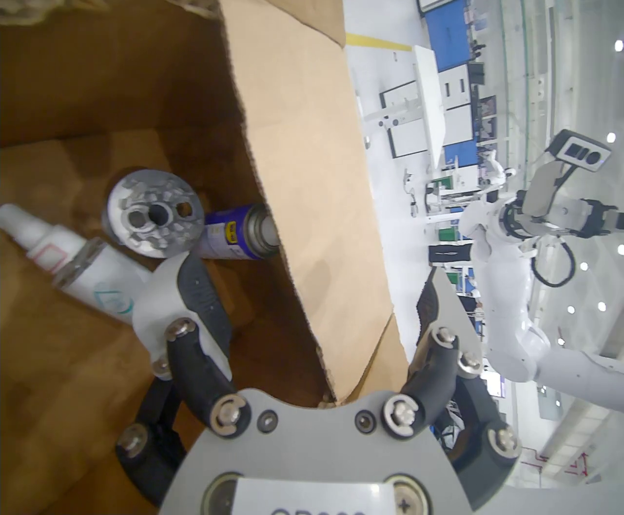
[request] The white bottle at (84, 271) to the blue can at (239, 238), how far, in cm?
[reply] The segment joining the white bottle at (84, 271) and the blue can at (239, 238) has a length of 9.7 cm.
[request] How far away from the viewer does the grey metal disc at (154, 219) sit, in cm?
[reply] In this image, the depth of the grey metal disc at (154, 219) is roughly 16.8 cm.
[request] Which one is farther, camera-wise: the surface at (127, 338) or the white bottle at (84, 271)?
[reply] Comparing how far the surface at (127, 338) and the white bottle at (84, 271) are from the camera, the farther is the surface at (127, 338).
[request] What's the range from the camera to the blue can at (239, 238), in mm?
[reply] Looking through the camera, the blue can at (239, 238) is about 177 mm away.
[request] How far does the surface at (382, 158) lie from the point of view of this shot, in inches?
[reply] From the viewpoint of this photo, the surface at (382, 158) is 100.8 in away.
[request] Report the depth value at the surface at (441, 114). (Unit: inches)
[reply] Relative to the camera, the surface at (441, 114) sits at a depth of 61.0 in.
